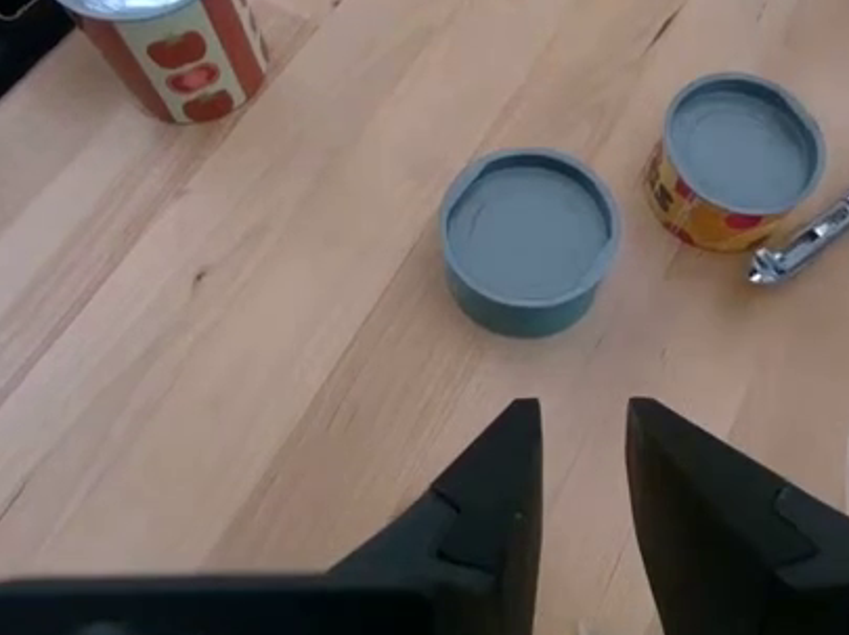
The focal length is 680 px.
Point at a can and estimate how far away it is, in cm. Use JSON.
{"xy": [734, 164], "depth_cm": 26.1}
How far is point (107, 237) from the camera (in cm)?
26.4
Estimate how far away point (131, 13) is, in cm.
23.4
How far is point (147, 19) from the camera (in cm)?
23.4
